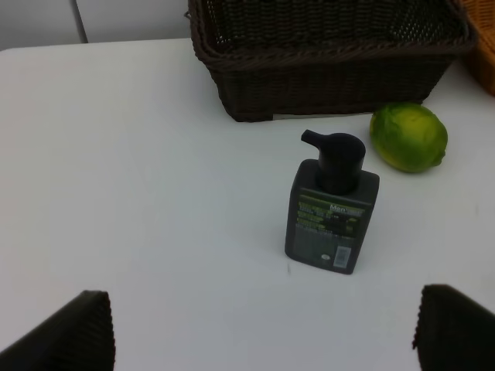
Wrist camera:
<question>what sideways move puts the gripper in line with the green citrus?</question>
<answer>0.153 m right to line up with the green citrus.</answer>
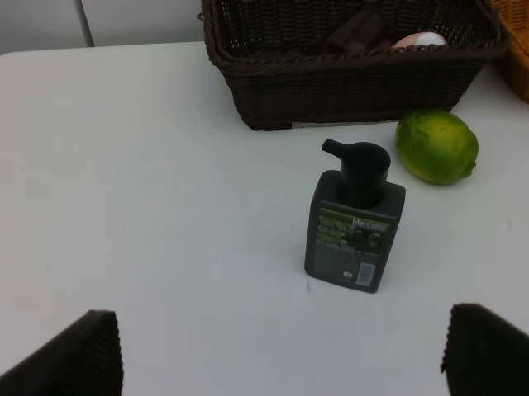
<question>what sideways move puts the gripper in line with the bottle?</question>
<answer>0.059 m right to line up with the bottle.</answer>
